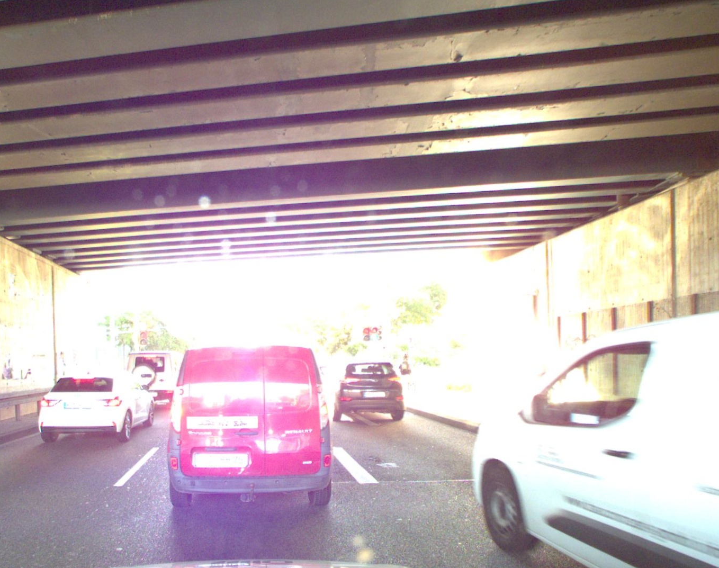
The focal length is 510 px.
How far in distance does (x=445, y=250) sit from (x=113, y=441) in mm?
13519

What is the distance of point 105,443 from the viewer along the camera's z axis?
893 centimetres

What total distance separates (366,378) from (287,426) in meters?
7.96

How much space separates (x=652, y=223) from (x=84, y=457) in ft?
40.2

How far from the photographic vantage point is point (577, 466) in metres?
3.49

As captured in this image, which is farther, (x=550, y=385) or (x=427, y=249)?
(x=427, y=249)

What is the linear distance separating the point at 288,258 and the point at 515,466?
50.8 ft

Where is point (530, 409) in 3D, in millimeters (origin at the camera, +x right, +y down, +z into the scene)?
(1112, 864, 3740)

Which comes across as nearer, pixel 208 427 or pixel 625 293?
pixel 208 427

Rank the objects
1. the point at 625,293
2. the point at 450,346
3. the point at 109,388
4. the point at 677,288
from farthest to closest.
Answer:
the point at 450,346 → the point at 625,293 → the point at 677,288 → the point at 109,388

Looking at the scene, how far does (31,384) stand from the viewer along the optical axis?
1285 centimetres

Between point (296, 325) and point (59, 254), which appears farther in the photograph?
point (296, 325)

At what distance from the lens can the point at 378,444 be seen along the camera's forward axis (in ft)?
31.2

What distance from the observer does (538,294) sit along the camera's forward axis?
16.7 meters

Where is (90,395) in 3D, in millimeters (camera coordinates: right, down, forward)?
(-5137, 2042, 8804)

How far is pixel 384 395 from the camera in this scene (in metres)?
12.9

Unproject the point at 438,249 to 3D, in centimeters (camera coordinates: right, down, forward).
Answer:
(249, -110, 1955)

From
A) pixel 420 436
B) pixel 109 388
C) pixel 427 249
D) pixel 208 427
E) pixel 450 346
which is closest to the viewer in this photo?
pixel 208 427

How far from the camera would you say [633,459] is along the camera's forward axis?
3066 millimetres

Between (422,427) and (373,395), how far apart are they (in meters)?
1.46

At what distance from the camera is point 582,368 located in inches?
145

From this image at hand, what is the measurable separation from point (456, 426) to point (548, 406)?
890 cm

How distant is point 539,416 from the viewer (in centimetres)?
377
